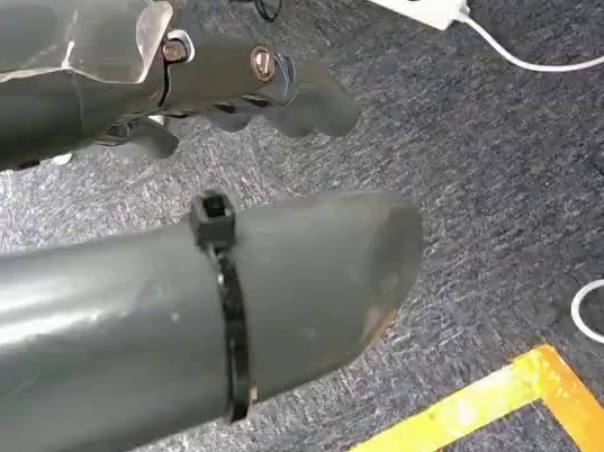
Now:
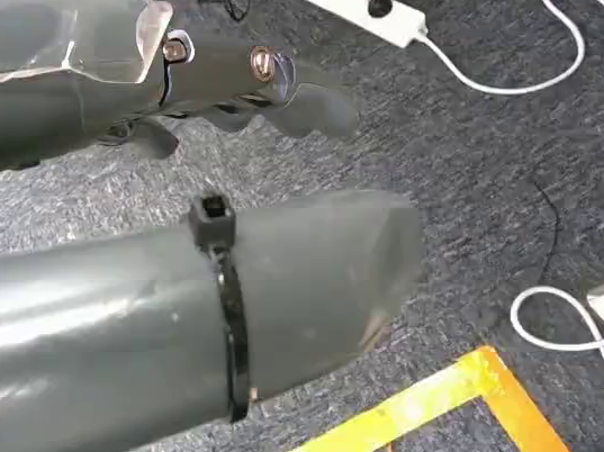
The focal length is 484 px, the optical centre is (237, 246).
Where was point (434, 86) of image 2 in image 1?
[479, 68]
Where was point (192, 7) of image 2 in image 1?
[222, 5]
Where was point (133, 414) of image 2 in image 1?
moved
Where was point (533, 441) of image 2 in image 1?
[603, 448]
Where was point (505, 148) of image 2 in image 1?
[560, 131]
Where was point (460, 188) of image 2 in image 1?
[510, 176]
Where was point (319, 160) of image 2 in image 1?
[358, 153]
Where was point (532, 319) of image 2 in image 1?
[597, 316]
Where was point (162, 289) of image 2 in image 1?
moved
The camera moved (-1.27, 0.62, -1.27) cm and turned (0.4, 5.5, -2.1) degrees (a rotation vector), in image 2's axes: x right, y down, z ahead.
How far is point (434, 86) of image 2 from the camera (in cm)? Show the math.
Same point in image 1: (479, 68)
Lens distortion: small
Corrected for the turn = (479, 68) rotated by (-0.4, -5.5, 2.1) degrees = (429, 87)
Shift in x = 429 - 434 = -5 px, too small to triangulate
Estimated depth ≈ 70.9 cm
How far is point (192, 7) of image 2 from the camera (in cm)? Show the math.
Same point in image 1: (222, 5)
Lens distortion: small
Corrected for the turn = (222, 5) rotated by (-0.4, -5.5, 2.1) degrees = (184, 6)
Shift in x = 184 - 192 = -8 px, too small to triangulate
Estimated depth ≈ 91.8 cm
